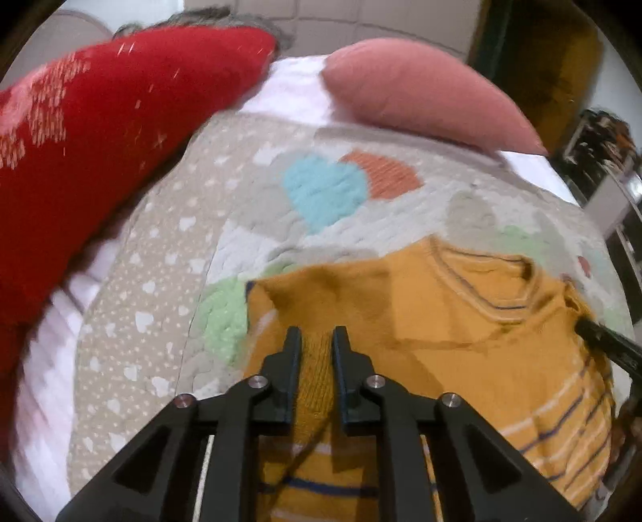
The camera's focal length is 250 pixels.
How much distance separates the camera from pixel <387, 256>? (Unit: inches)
7.3 in, roughly.
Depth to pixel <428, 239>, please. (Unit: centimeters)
The depth is 19.5 cm.
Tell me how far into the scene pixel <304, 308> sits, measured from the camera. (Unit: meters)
It's roughly 0.143 m from the lens.
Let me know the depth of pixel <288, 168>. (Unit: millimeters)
Its depth is about 236 mm.
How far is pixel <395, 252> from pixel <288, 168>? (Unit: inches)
Somewhere around 5.3 in.
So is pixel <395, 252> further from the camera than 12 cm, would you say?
yes
